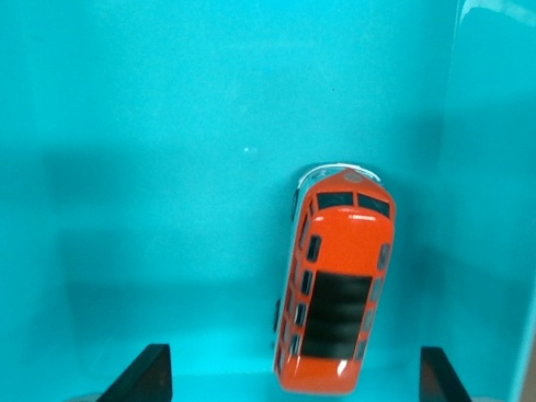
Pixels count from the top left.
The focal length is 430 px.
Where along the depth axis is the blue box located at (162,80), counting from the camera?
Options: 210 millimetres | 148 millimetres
210 millimetres

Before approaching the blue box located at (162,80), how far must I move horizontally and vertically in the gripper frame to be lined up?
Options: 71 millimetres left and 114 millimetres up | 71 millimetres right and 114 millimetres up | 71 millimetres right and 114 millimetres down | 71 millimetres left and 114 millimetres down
71 millimetres left and 114 millimetres up

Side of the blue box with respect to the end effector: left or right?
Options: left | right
left

